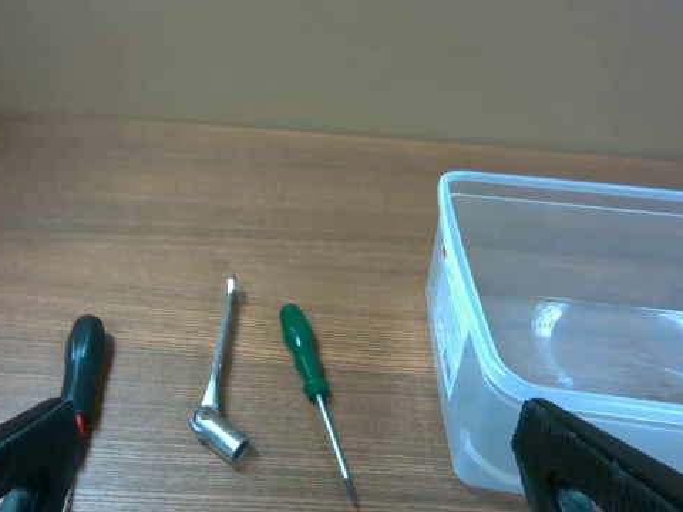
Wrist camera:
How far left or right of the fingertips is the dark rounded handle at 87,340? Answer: left by 5.1 inches
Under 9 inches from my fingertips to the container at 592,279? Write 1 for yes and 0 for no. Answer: 0
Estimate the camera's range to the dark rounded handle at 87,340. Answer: 11.1 inches
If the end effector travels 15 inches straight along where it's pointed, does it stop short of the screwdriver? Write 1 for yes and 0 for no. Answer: 0
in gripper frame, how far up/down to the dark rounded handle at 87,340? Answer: down by 3.9 inches
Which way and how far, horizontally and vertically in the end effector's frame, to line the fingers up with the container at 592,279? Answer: right by 8.3 inches, down by 3.5 inches
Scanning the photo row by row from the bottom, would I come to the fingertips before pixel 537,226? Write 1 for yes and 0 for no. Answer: 1
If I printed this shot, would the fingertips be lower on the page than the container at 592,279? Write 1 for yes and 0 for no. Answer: 1
